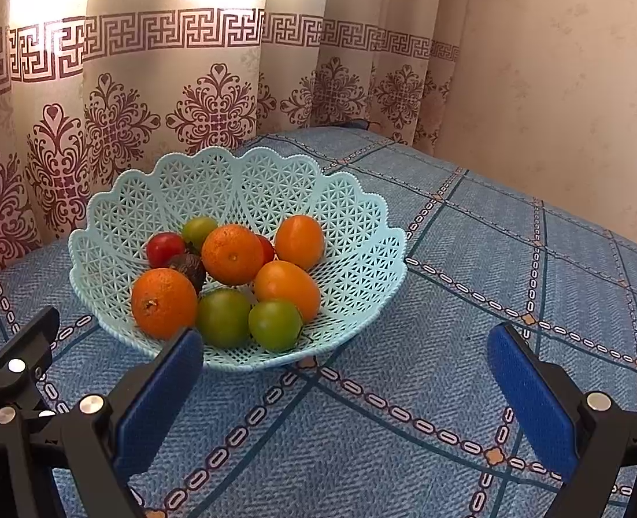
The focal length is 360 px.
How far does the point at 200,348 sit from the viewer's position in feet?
0.351

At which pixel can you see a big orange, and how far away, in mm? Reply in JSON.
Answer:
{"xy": [163, 303], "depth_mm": 171}

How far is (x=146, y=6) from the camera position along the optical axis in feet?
0.990

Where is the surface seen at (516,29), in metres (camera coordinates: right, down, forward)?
(0.576, -0.667, 0.766)

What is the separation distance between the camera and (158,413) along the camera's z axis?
0.079 m

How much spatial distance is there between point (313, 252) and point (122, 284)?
13.6 centimetres

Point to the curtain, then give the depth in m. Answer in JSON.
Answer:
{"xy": [117, 88], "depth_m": 0.338}

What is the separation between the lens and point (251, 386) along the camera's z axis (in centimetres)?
19.0

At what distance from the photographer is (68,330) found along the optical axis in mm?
190

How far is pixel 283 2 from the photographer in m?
0.413

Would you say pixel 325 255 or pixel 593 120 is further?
pixel 593 120

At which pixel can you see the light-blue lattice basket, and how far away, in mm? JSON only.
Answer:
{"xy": [348, 215], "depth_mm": 278}

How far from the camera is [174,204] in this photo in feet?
0.905

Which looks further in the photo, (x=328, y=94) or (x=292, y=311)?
(x=328, y=94)

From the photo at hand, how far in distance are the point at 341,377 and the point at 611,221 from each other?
3.633ft

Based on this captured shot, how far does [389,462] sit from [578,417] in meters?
0.129

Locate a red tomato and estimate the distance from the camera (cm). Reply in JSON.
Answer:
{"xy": [166, 249], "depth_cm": 23.3}

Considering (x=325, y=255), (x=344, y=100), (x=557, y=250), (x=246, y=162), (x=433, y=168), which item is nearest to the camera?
(x=325, y=255)

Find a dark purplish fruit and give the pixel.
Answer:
[189,267]

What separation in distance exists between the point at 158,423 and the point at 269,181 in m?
0.251

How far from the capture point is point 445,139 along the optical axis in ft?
3.513

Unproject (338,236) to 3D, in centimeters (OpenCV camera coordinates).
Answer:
(1.5, -1.8, 27.7)
